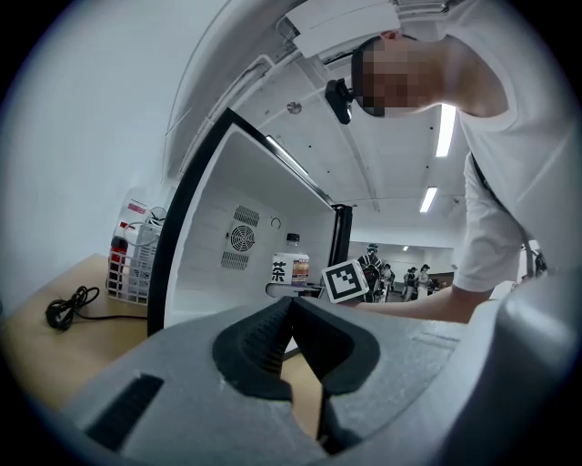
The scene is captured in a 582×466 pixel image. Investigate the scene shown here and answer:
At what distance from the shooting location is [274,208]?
510 millimetres

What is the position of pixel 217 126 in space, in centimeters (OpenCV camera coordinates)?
(-11.0, -15.5, 16.2)

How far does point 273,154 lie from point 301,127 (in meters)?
3.061

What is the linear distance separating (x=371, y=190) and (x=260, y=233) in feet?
14.109

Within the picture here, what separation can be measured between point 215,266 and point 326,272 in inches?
12.25

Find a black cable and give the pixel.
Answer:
[65,308]

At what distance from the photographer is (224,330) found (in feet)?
0.187

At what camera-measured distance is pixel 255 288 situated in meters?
0.467

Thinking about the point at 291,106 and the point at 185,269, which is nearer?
the point at 185,269

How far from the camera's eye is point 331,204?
1.414ft

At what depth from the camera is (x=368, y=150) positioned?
98.53 inches

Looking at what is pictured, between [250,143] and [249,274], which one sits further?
[249,274]

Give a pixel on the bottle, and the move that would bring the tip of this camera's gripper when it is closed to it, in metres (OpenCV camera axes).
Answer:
(289, 268), offset (-0.012, 0.025, 0.166)

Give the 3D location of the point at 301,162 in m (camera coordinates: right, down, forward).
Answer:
(0.281, -1.909, 3.604)

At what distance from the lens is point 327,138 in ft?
8.582

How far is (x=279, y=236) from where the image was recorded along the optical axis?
21.48 inches

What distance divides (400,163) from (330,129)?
1767 millimetres

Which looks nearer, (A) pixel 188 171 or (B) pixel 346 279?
(A) pixel 188 171

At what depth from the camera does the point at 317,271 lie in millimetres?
419
